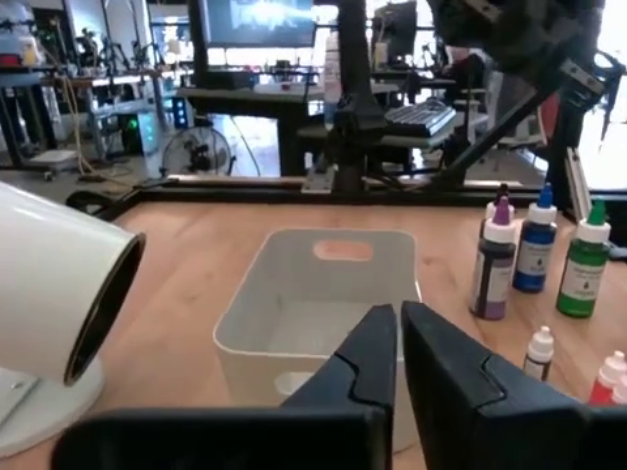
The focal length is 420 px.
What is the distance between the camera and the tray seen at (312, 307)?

430 millimetres

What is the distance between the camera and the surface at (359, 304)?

429 millimetres

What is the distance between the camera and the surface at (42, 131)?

4274 millimetres

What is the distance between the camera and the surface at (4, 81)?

3703 millimetres

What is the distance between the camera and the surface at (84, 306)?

256 millimetres

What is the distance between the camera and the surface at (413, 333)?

89 millimetres

